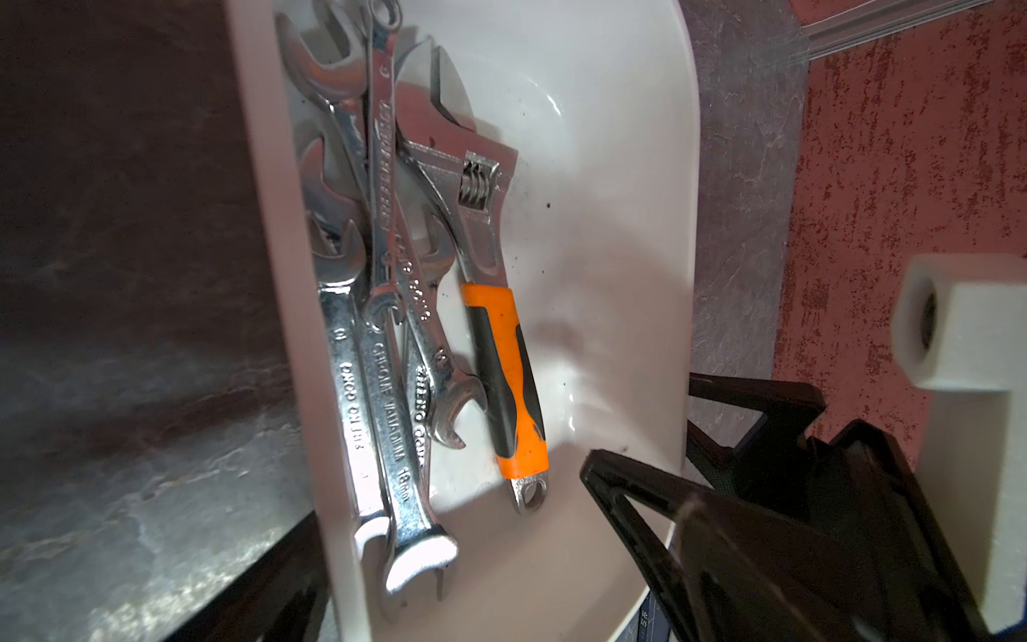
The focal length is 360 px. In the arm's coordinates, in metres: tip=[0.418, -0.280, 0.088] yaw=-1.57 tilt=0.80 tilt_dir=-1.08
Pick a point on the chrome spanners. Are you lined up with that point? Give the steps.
Chrome spanners: pixel (383, 343)
Where the gripper would land, going straight down: (407, 443)
Error right in the picture ≈ -0.008 m
Error up in the picture ≈ 0.038 m
Picture right, in the arm's axes = (cos(yaw), sin(yaw)) = (cos(-1.57), sin(-1.57)) = (0.001, -1.000)
Picture up, in the arm's axes = (-sin(yaw), cos(yaw)) = (1.000, 0.001)
Move = error right × picture right + error up × picture up = -0.008 × (0.001, -1.000) + 0.038 × (1.000, 0.001) = (0.038, 0.008) m
Goal = tip + move = (0.418, -0.280) + (0.038, 0.008) = (0.456, -0.272) m
Distance to move = √(0.038² + 0.008²) = 0.039 m
Lined up (within 0.02 m)? 0.039 ≥ 0.02, so no
